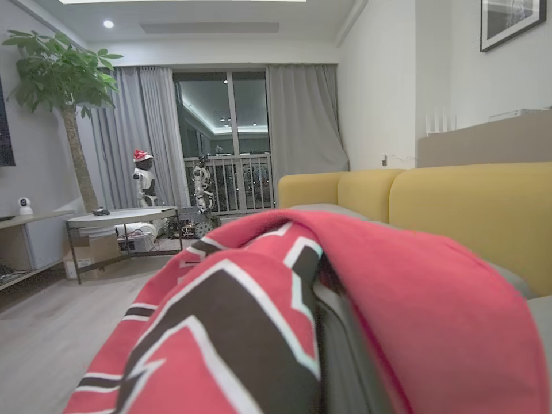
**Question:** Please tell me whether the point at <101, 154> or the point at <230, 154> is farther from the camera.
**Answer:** The point at <230, 154>.

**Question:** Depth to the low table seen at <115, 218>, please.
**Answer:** Roughly 2.09 m.

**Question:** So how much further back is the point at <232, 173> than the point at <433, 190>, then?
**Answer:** Roughly 2.70 m.

